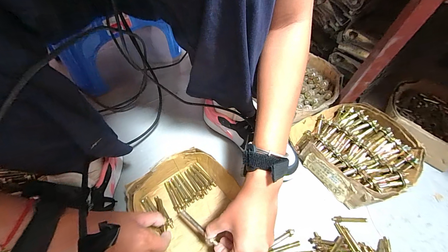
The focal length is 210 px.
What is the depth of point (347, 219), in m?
0.411
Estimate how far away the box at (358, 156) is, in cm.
46.8
